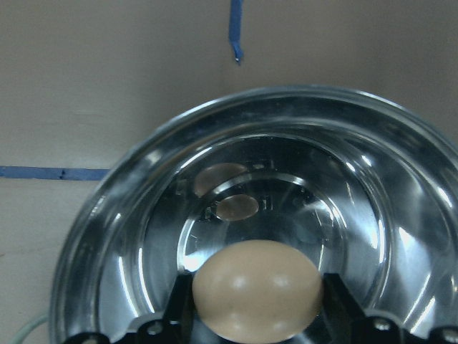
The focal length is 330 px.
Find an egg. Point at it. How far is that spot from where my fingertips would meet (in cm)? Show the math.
Where the fingertips would meet: at (256, 292), depth ≈ 16.0 cm
Egg: at (258, 288), depth ≈ 13.2 cm
Forward = object depth − fingertip depth = 13.2 − 16.0 = -2.8 cm
Right of the fingertips ≈ -0.1 cm
Down from the fingertips ≈ -1.2 cm
Distance = √(forward² + right² + down²) = √((-2.8)² + (-0.1)² + (-1.2)²) = 3.0 cm
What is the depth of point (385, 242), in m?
0.243
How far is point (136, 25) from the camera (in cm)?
26.9
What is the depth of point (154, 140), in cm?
15.3
